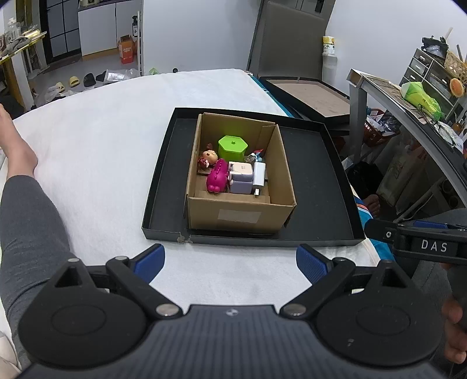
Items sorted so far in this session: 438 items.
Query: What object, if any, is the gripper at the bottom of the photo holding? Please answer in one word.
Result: Nothing
Query: I want to know how far the green hexagonal container seen at (233, 147) is from the camera. Reply in plain English.
Result: It's 0.398 m away.
Query: If I drew a straight line from the green hexagonal container seen at (233, 147) to the item seen at (318, 181), how long would it be? Reply in plain English.
Result: I get 0.210 m.
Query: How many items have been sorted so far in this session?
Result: 438 items
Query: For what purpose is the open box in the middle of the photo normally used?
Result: It is normally used for storing or carrying items.
Query: Work out how far the cardboard box seen at (239, 216) is from the camera's viewpoint. Reply in plain English.
Result: Estimated at 0.301 m.
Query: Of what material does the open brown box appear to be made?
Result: It appears to be made of cardboard.
Query: How wide is the green hexagonal container seen at (233, 147) where the fingers would close on it? Reply in plain English.
Result: Approximately 0.054 m.
